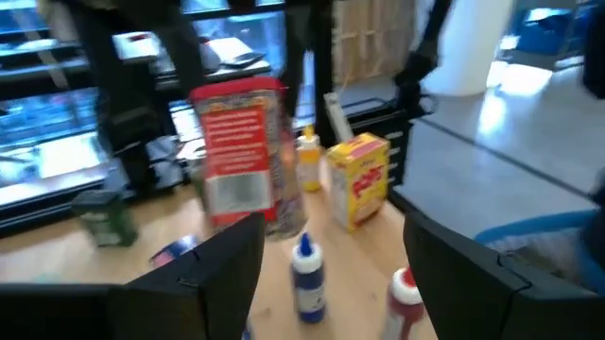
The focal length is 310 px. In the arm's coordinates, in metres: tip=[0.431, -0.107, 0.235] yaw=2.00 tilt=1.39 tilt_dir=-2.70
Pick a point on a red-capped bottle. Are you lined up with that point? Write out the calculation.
Red-capped bottle: at (404, 298)
Spot straight below the gripper: below the picture
Gap right in the picture ≈ 0.063 m
Gap up in the picture ≈ 0.080 m
Picture right, in the arm's axes = (cos(yaw), sin(yaw)) = (cos(2.00), sin(2.00)) = (-0.416, 0.909)
Picture up, in the arm's axes = (-sin(yaw), cos(yaw)) = (-0.909, -0.416)
Move = gap right * picture right + gap up * picture up = 0.063 * (-0.416, 0.909) + 0.080 * (-0.909, -0.416) = (-0.099, 0.024) m
New position = tip + move = (0.431, -0.107) + (-0.099, 0.024) = (0.332, -0.083) m
Distance to move = sqrt((-0.099)^2 + 0.024^2) = 0.102 m
Lined up (within 0.02 m)? 0.102 >= 0.02, so no
